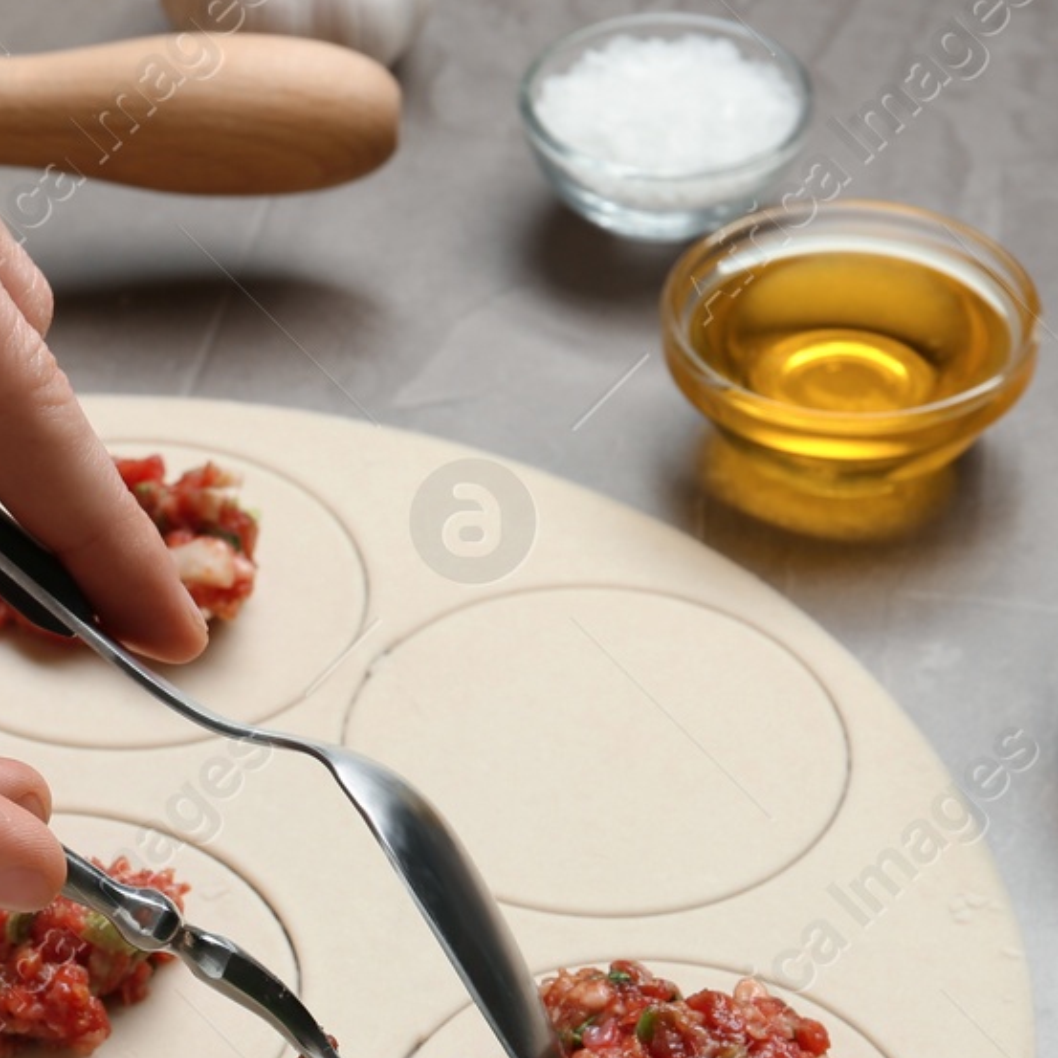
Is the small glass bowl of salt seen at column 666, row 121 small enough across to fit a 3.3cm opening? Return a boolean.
False

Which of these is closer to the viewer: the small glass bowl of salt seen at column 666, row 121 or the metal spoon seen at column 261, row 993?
The metal spoon

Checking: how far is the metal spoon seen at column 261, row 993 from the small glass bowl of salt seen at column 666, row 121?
279mm

